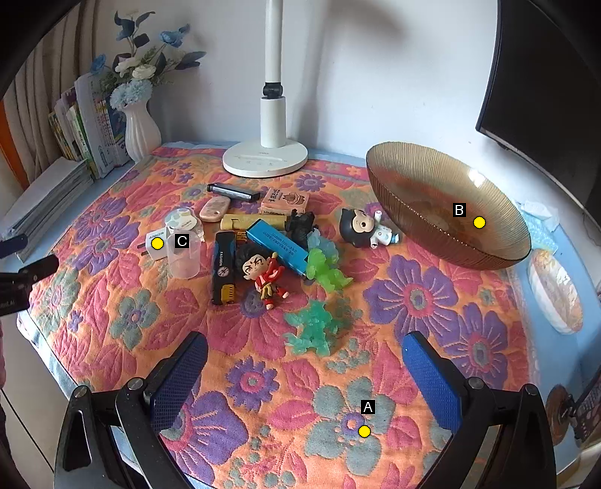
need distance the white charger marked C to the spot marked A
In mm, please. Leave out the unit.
268
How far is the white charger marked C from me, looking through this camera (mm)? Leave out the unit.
219
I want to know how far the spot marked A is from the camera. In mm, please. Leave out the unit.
137
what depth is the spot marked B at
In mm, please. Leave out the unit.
304
